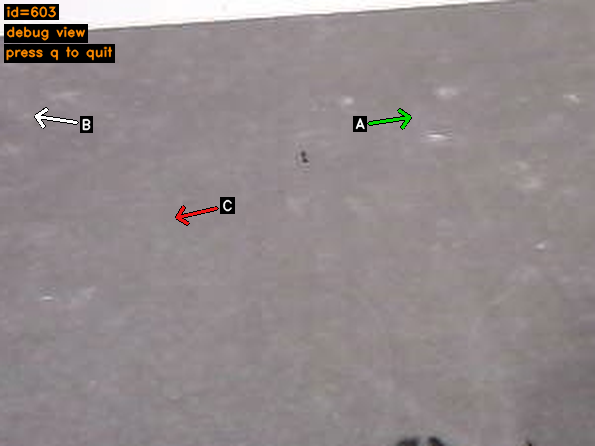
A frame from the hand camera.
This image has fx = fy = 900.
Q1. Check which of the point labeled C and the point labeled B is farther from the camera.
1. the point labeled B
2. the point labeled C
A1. 1

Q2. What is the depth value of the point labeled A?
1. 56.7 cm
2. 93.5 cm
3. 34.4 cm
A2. 1

